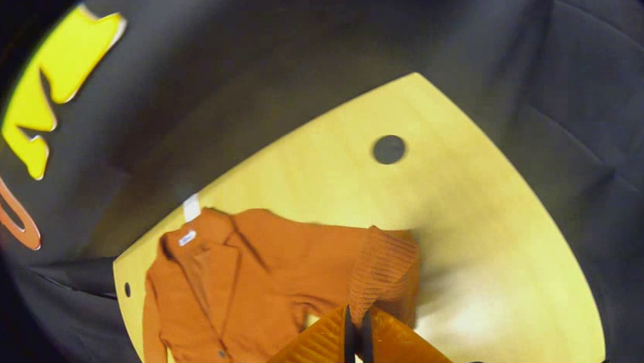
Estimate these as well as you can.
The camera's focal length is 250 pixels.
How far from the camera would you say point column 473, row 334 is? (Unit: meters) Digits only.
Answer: 0.196
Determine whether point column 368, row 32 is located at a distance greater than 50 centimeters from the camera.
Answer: No
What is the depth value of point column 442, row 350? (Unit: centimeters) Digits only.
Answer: 20.2
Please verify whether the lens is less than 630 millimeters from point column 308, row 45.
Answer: Yes
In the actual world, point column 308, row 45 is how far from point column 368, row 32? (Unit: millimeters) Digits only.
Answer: 88
